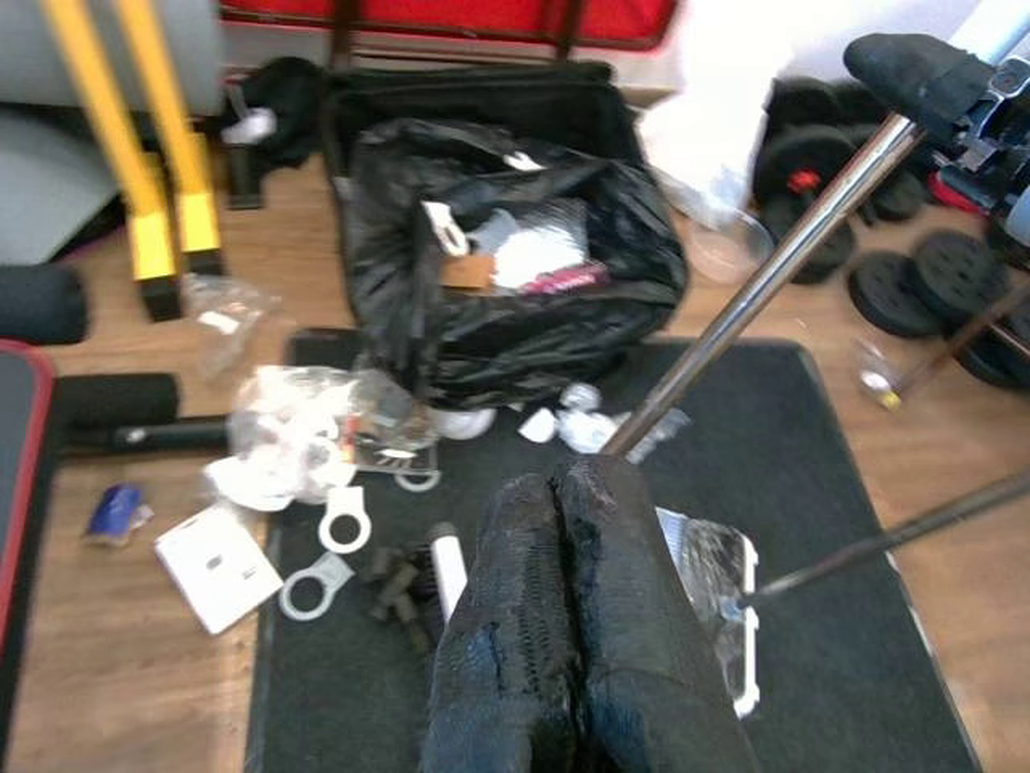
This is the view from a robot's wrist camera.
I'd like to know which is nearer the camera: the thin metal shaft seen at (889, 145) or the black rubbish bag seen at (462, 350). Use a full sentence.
Measured from the camera, the closer of the thin metal shaft seen at (889, 145) and the black rubbish bag seen at (462, 350) is the thin metal shaft.
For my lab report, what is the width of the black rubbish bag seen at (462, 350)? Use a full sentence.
For the black rubbish bag seen at (462, 350), the width is 48.1 centimeters.
